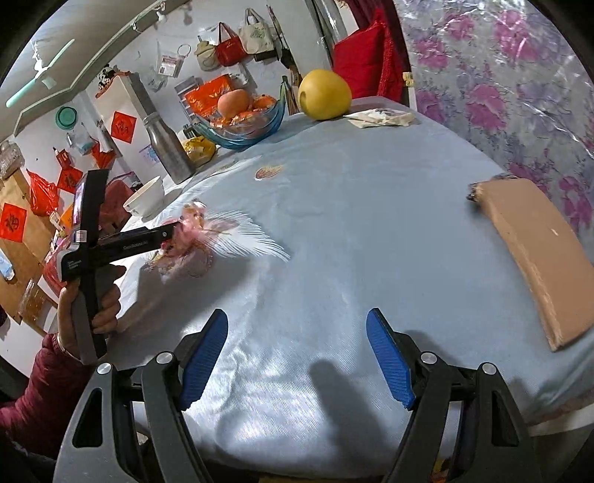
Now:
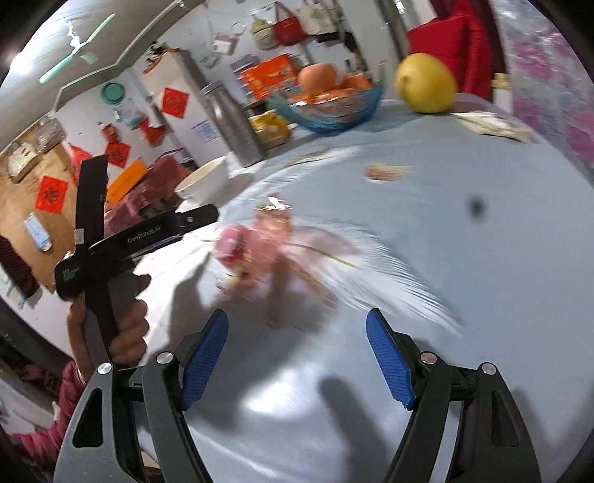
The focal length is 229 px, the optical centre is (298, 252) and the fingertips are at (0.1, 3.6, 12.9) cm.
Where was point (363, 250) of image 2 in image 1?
[239, 224]
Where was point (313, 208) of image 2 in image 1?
[217, 205]
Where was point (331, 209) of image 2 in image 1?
[228, 203]
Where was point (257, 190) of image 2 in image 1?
[182, 199]
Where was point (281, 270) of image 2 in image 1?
[192, 247]
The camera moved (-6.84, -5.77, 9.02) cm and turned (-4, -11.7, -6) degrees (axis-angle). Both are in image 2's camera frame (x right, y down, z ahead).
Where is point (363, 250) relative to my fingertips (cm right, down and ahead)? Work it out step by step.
In image 1: (239, 224)
Lens distortion: too large to triangulate
Depth by eye ≈ 19.4 cm
Right of the camera ≈ 5.7 cm
Down from the camera ≈ -0.2 cm
Offset = (right, down, depth) - fingertips = (5.7, -0.2, 19.4) - (0.1, 3.6, 12.9) = (5.6, -3.8, 6.5) cm
Between the fingers? no
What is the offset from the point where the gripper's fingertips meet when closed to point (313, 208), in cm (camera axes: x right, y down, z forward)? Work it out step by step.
In image 1: (217, 205)
Lens distortion: too large to triangulate
Depth by eye ≈ 26.5 cm
Right of the camera = (x - centre x) * depth / focal length = (313 - 298) * 26.5 / 229 = 1.7 cm
Down from the camera = (y - centre y) * depth / focal length = (208 - 252) * 26.5 / 229 = -5.1 cm
Offset = (right, down, depth) - fingertips = (1.7, -5.1, 26.5) - (0.1, 3.6, 12.9) = (1.6, -8.7, 13.6) cm
Between the fingers? no
